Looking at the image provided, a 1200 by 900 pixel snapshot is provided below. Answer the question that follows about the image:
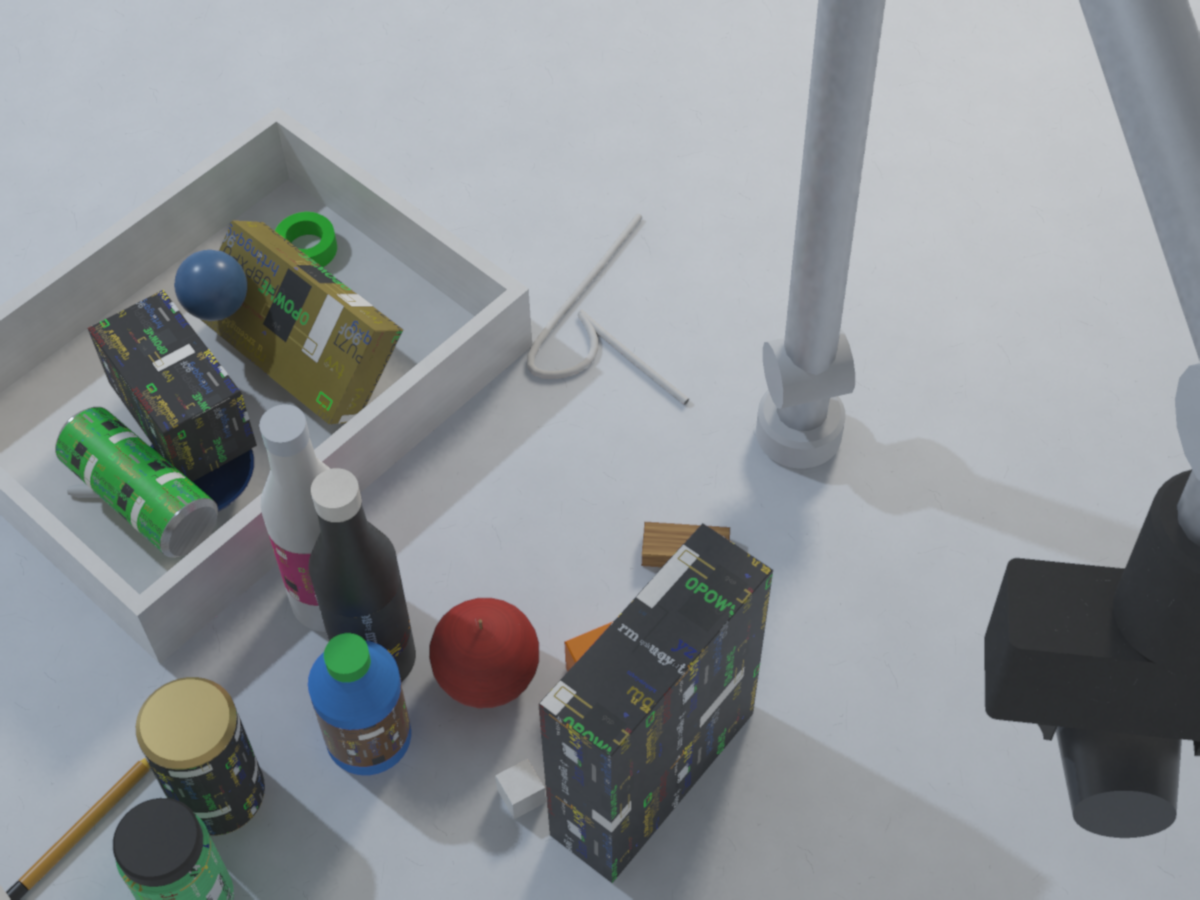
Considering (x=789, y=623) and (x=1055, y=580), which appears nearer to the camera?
(x=1055, y=580)

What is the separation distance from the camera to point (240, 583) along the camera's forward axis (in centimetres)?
135.4

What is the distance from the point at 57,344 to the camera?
148.8 cm

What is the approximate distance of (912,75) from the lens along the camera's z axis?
65.59 inches

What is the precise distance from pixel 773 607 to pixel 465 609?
9.42 inches

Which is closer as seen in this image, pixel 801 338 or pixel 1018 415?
pixel 801 338

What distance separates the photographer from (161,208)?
1490 mm

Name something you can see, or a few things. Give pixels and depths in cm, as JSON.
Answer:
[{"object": "can", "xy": [201, 752], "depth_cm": 116.0}]

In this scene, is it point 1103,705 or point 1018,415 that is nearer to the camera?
point 1103,705

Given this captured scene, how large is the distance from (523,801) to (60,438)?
1.477 ft

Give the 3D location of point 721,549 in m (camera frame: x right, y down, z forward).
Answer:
(0.077, 0.063, 1.139)

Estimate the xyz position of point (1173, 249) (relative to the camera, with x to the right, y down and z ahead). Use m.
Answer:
(0.229, -0.080, 0.717)

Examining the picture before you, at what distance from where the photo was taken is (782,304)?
1516 millimetres

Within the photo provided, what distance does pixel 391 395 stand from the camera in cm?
137.5

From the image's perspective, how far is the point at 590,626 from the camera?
1.35 m

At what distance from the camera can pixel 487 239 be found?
1.56 m

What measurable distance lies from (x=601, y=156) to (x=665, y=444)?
0.32 metres

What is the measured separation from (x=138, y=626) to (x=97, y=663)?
2.54 inches
